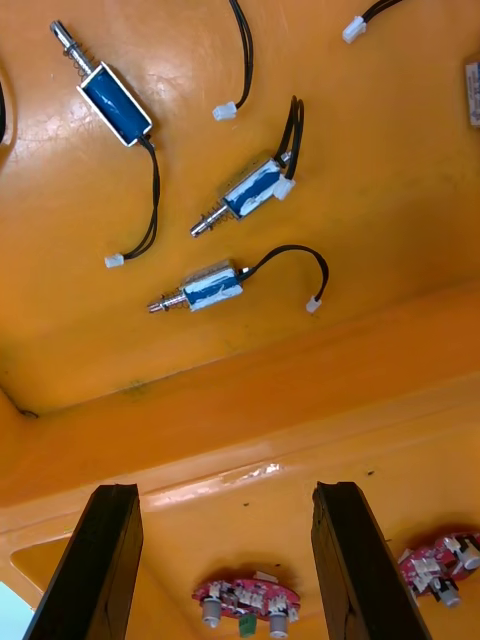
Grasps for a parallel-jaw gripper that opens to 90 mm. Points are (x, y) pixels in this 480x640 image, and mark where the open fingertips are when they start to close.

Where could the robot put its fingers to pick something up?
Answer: [[223, 156], [288, 217]]

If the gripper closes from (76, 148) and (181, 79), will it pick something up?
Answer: Yes

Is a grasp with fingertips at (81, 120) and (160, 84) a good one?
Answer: Yes

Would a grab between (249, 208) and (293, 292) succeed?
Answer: No

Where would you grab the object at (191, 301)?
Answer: [[200, 249], [229, 310]]

